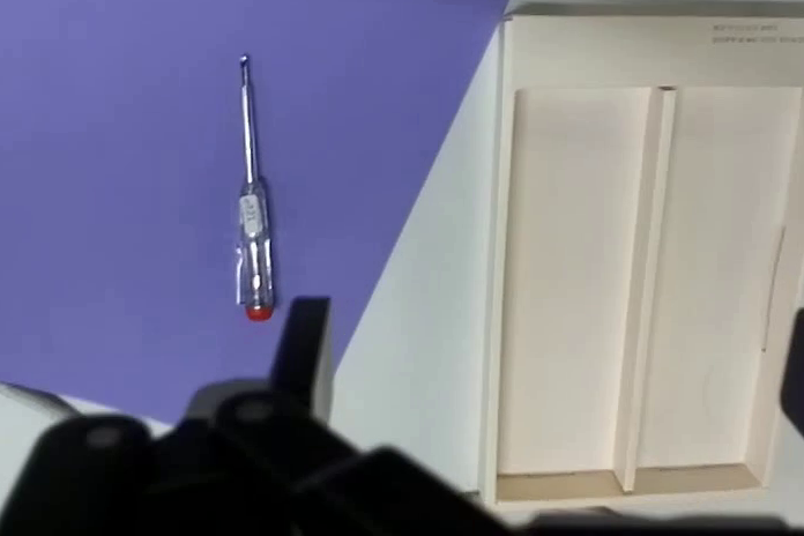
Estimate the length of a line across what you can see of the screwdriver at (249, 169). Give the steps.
Real span ≈ 14.2 cm
Edges: (243, 56), (258, 320)
Span in pixels = √((258 − 243)² + (320 − 56)²) = 264 px
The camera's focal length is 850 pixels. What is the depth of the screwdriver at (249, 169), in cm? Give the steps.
Depth = focal length × real span ÷ span in pixels = 850 × 14.2 ÷ 264 = 45.7 cm
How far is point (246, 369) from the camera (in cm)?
48.4
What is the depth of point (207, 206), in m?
0.452
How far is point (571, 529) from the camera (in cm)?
9.6
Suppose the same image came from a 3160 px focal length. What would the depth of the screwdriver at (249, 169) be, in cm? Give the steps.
Depth = focal length × real span ÷ span in pixels = 3160 × 14.2 ÷ 264 = 170.0 cm
